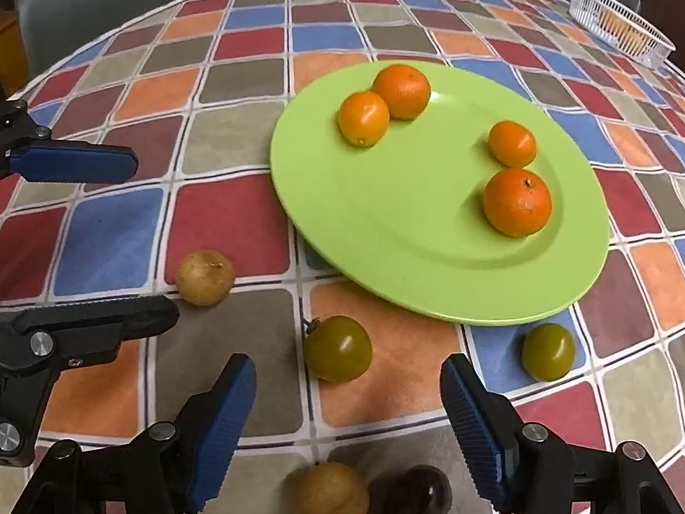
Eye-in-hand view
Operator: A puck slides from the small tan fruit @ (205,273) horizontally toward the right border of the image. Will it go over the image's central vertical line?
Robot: Yes
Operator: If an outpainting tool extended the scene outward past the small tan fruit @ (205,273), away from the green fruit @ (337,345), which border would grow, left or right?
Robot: Left
